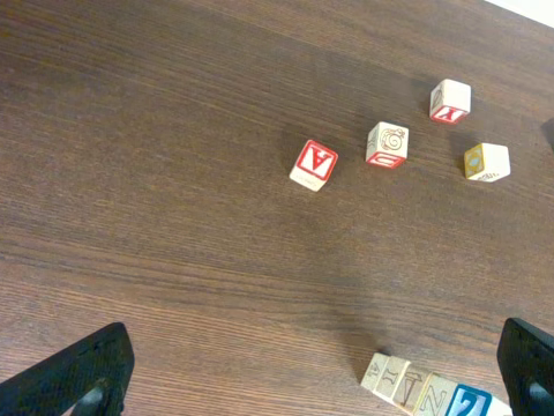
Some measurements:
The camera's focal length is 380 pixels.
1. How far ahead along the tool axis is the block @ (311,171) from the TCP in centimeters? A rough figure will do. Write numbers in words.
Twenty-three centimetres.
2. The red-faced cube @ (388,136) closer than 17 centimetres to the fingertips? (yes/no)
No.
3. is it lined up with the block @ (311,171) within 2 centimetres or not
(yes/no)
No.
